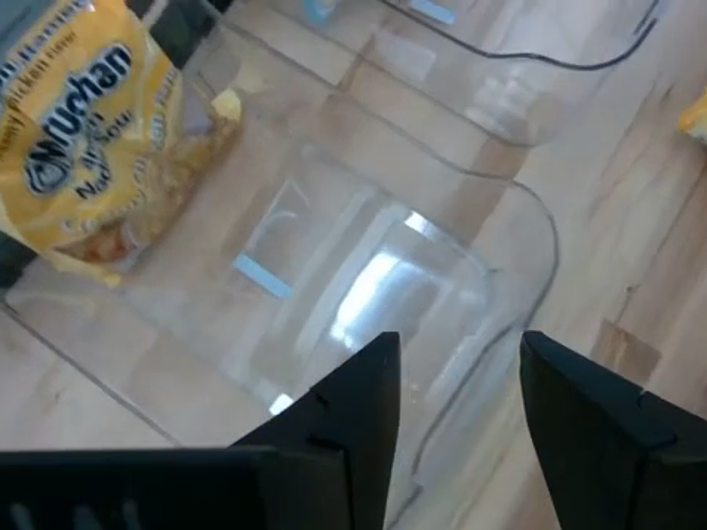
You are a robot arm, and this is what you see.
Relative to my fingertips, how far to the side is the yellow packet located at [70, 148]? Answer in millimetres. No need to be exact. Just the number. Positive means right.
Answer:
-169
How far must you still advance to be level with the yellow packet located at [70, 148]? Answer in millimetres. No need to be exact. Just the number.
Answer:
127
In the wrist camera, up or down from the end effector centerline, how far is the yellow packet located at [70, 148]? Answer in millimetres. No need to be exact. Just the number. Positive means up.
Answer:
34
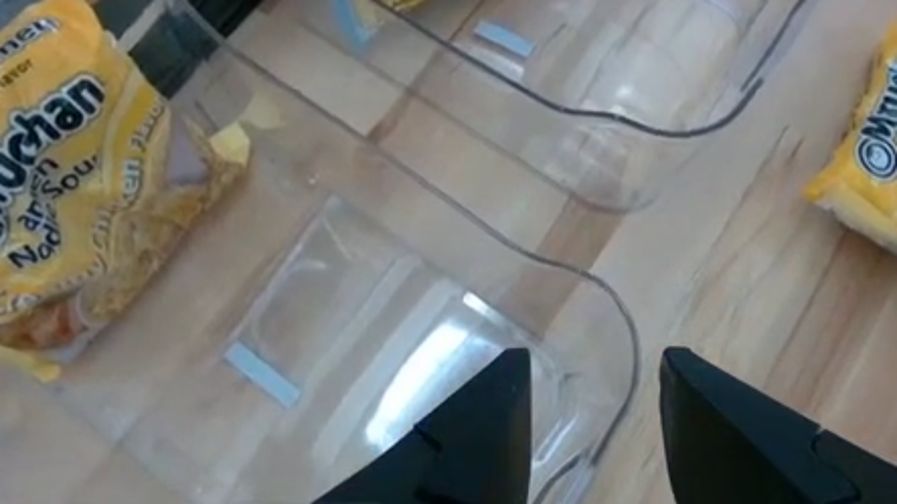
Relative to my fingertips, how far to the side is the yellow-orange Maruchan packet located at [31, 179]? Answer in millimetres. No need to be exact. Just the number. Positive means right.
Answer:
-185
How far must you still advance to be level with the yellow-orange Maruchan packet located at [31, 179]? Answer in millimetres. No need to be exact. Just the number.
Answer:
124
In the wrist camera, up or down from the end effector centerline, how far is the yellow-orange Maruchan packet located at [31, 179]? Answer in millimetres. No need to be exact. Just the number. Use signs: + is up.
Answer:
7
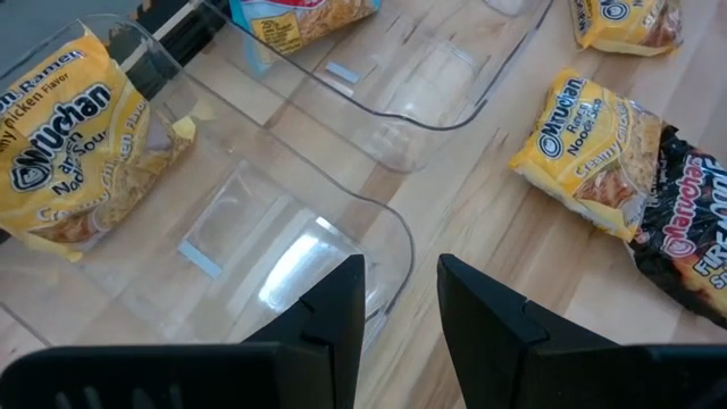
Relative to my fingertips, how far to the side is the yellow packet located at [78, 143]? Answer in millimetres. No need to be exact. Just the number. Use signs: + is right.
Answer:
-187
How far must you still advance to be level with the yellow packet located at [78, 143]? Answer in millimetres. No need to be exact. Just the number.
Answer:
126
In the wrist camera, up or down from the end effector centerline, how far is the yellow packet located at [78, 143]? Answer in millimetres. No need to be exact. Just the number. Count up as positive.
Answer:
17
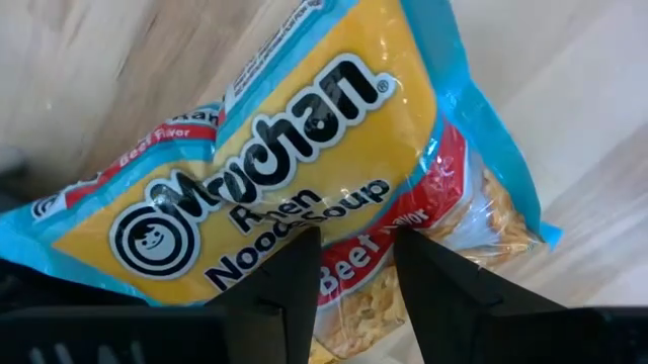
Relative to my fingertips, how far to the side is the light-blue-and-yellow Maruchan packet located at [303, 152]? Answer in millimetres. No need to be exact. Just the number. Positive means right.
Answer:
-16
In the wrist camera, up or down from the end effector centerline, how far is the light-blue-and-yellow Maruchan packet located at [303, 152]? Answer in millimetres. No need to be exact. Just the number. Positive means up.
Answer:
36
